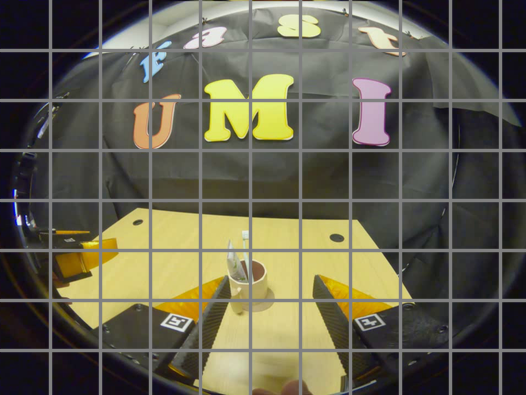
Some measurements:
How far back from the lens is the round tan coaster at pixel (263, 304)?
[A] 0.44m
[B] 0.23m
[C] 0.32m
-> C
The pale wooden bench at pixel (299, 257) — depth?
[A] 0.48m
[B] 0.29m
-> A
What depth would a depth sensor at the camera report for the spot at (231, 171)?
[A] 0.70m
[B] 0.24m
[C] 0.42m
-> A
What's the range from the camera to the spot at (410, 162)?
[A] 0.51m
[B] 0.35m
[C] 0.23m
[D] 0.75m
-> A
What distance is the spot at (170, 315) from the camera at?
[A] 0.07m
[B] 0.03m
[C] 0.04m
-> A
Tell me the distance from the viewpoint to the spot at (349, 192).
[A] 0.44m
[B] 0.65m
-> B
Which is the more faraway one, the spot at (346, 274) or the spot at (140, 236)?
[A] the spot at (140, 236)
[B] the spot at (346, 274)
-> A
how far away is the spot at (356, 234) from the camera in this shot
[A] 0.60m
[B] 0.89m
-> A
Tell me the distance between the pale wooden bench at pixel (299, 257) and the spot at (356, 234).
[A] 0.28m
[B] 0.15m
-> A
